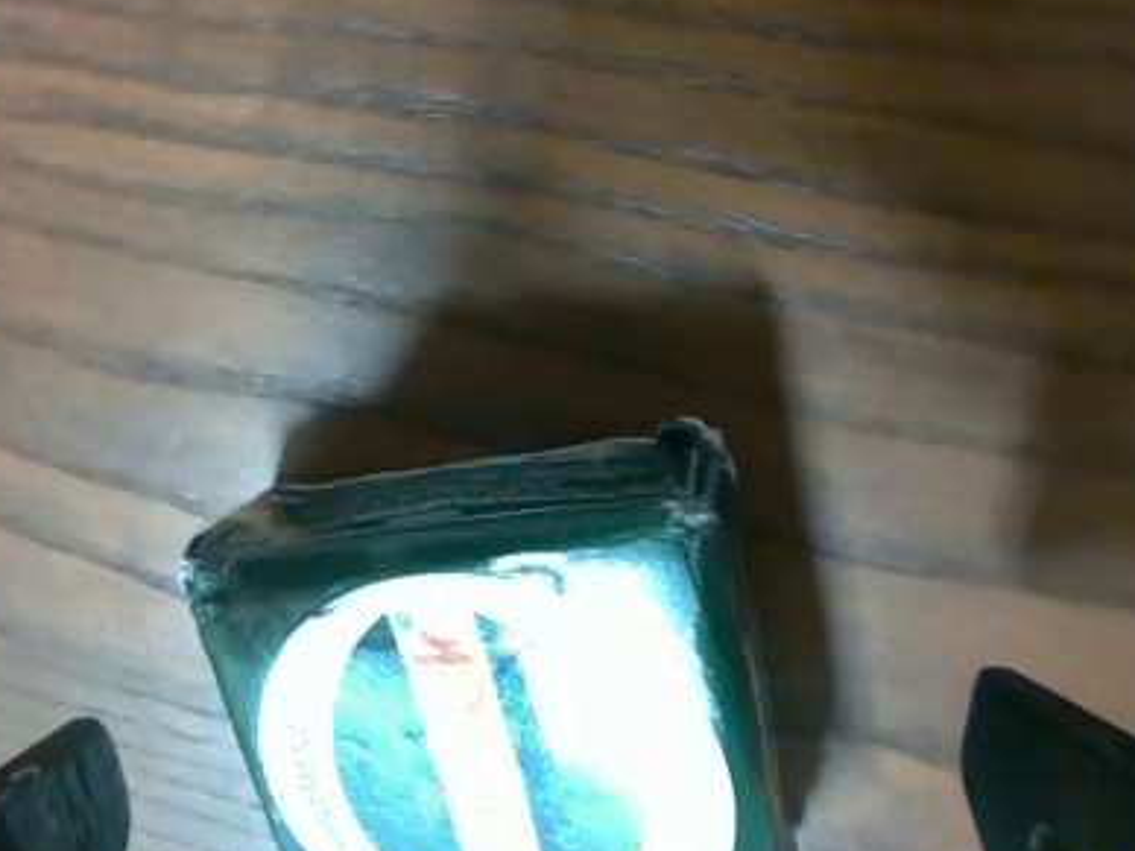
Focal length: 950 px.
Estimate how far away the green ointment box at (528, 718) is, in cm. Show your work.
Physical span: about 5.8 cm
Edges: (248, 760), (760, 684)
Span in pixels = sqrt((760 - 248)^2 + (760 - 684)^2) = 518 px
Depth = focal length * physical span / span in pixels = 950 * 5.8 / 518 = 10.6 cm
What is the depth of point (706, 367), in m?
0.110
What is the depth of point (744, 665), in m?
0.097
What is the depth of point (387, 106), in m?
0.108
